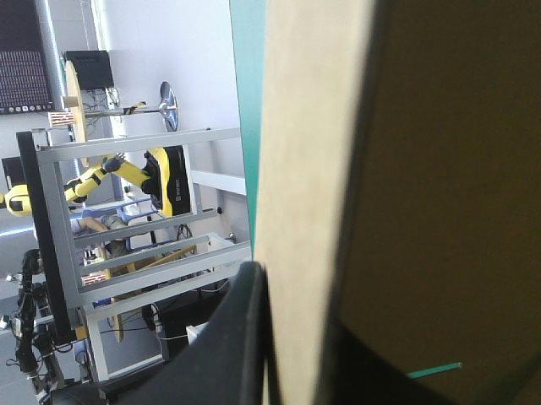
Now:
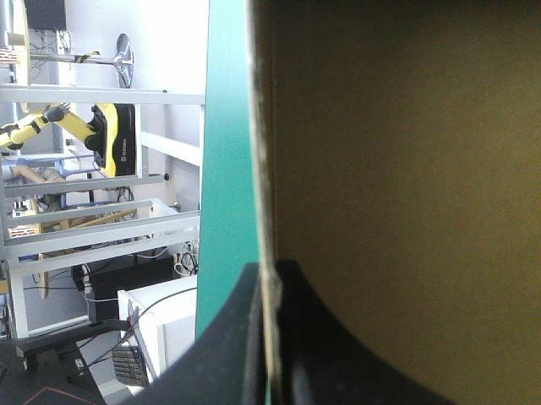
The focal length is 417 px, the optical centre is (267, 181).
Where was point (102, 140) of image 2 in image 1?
[157, 183]
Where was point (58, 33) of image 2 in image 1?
[107, 90]
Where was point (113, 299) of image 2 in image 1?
[183, 336]
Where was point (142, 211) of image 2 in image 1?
[201, 246]
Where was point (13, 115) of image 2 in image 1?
[76, 170]
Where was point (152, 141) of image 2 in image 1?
[202, 178]
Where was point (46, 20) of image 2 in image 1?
[95, 80]
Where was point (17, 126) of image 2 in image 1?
[80, 181]
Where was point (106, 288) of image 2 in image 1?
[175, 325]
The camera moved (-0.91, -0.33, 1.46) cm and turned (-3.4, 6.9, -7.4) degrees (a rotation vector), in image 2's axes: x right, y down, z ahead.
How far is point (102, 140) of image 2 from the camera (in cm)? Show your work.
Match in image 1: (157, 183)
Lens distortion: small
Without the rotation = (157, 183) rotated by (3.4, -6.9, 7.4) degrees = (103, 140)
Disparity in x = 103 - 102 = 1 px, too small to triangulate
Depth ~ 334.7 cm
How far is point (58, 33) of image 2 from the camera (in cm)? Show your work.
Match in image 1: (107, 90)
Lens distortion: small
Without the rotation = (107, 90) rotated by (3.4, -6.9, 7.4) degrees = (59, 33)
Disparity in x = 59 - 58 = 1 px, too small to triangulate
Depth ~ 491.6 cm
